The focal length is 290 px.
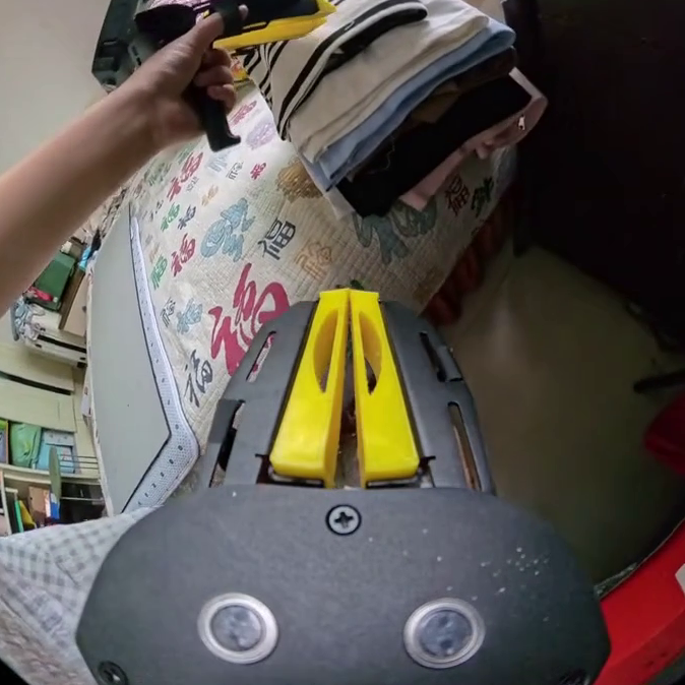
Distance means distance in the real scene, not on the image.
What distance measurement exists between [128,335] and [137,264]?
26.9 cm

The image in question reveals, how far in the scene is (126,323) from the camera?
69.3 centimetres

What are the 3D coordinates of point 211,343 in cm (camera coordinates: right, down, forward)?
(-23.1, 0.6, 48.0)

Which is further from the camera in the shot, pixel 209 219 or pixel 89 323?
pixel 89 323

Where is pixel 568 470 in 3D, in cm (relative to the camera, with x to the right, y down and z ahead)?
(54.2, 33.3, 54.0)

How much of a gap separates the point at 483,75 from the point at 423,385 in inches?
13.32

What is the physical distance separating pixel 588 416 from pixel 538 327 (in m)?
0.262

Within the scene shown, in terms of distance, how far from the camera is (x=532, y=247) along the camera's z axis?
0.642 m

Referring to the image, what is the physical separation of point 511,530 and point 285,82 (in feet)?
1.373

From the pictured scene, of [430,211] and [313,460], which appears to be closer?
[313,460]

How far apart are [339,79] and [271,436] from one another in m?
0.344

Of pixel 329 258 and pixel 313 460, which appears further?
pixel 329 258

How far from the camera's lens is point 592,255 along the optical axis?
462 millimetres

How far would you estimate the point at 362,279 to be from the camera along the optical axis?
0.402 metres

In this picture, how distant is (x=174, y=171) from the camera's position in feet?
2.866

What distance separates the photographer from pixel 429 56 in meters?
0.176

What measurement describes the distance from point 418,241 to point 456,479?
400mm

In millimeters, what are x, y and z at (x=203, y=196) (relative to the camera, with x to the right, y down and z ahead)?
(-367, -368, 632)

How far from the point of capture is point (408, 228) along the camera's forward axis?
1.305 feet

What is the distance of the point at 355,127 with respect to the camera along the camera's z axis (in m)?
0.253

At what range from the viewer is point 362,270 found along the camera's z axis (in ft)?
1.316

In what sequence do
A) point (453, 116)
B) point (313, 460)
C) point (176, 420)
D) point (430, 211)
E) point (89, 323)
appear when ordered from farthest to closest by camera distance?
point (89, 323)
point (176, 420)
point (430, 211)
point (453, 116)
point (313, 460)

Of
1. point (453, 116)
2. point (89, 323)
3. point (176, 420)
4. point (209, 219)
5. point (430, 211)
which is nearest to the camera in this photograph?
point (453, 116)
